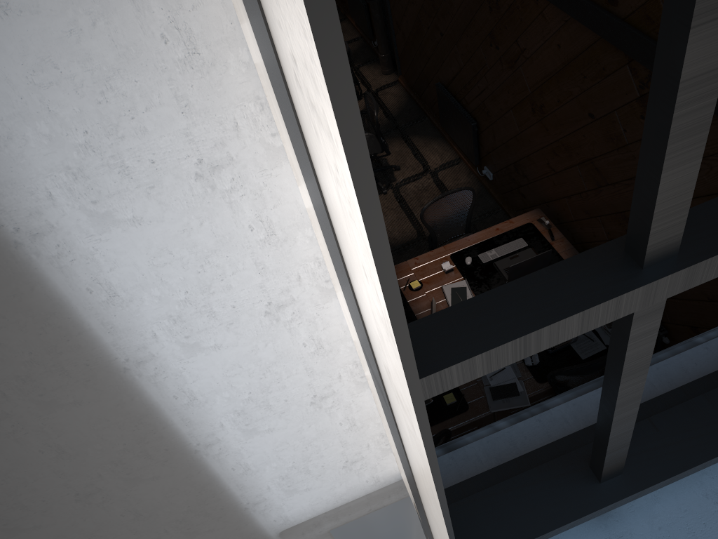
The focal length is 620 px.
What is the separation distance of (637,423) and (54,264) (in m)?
1.41

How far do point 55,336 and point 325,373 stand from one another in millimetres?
581

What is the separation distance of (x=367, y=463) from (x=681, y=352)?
1.09 m

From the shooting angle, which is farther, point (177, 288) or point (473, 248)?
point (473, 248)

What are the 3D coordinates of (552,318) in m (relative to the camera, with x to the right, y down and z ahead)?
(0.29, 0.07, 0.92)

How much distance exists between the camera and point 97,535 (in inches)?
62.2

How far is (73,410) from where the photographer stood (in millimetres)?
1248

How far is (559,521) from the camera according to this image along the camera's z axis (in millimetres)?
1484

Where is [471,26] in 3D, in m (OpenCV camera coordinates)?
(1.10, -2.37, 6.08)

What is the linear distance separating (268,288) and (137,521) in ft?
2.72

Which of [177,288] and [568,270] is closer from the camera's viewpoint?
[568,270]

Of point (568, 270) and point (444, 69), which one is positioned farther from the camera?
point (444, 69)

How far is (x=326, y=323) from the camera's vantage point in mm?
1323

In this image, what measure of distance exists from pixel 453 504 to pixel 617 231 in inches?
153

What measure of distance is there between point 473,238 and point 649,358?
4.70 m

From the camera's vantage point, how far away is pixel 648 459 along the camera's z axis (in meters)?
1.54

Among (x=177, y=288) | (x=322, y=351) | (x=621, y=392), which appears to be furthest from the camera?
(x=322, y=351)

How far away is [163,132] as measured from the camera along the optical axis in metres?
0.92

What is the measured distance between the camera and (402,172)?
781 centimetres

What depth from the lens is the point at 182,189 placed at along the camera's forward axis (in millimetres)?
991

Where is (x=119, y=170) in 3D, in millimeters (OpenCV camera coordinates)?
(-360, -148, 935)

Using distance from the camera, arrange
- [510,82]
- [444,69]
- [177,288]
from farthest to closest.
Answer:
1. [444,69]
2. [510,82]
3. [177,288]

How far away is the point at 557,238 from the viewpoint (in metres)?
5.61
